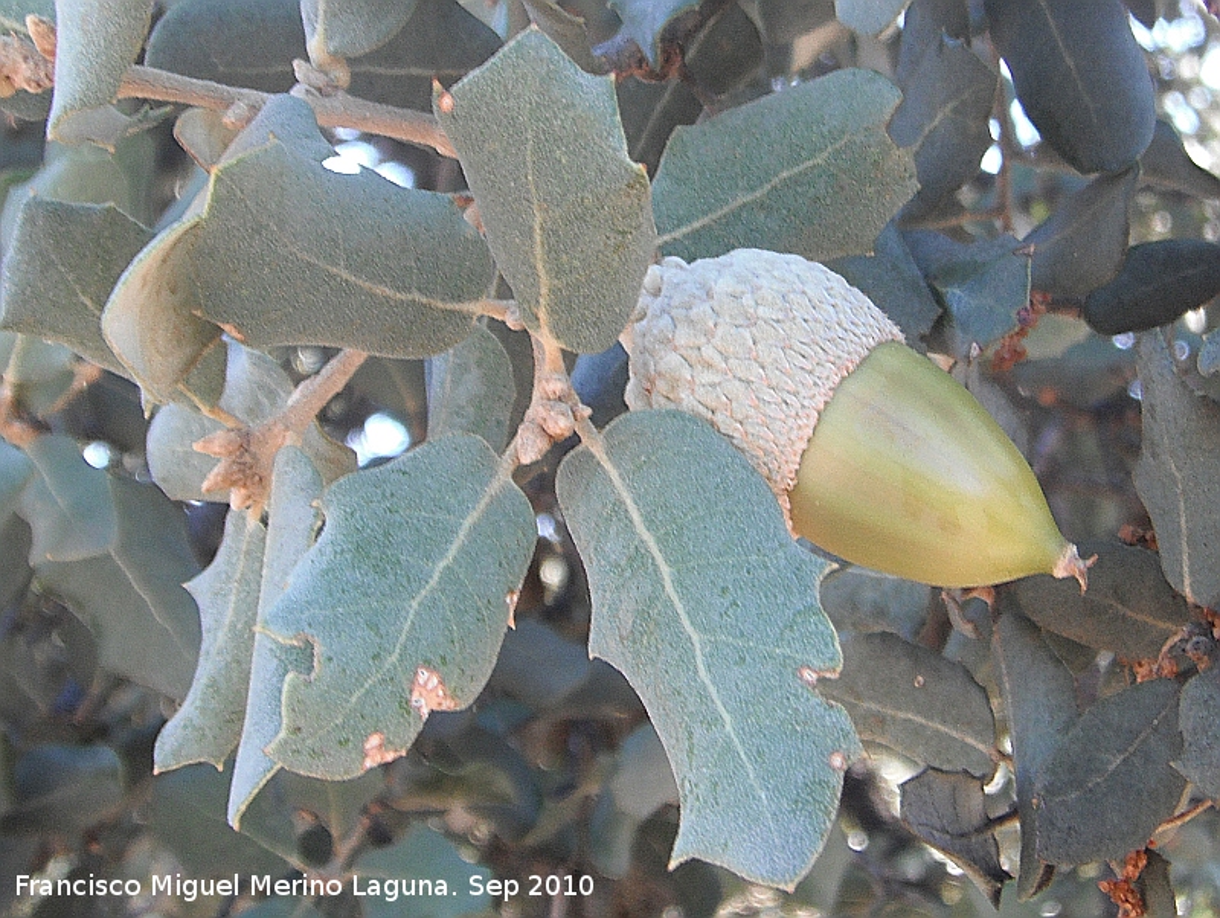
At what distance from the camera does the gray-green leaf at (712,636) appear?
11.0 cm
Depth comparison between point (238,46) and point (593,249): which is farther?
point (238,46)
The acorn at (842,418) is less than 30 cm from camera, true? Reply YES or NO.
YES
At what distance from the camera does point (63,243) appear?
11.7 cm
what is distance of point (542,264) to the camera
11.1 cm
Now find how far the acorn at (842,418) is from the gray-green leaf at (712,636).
2.0 cm
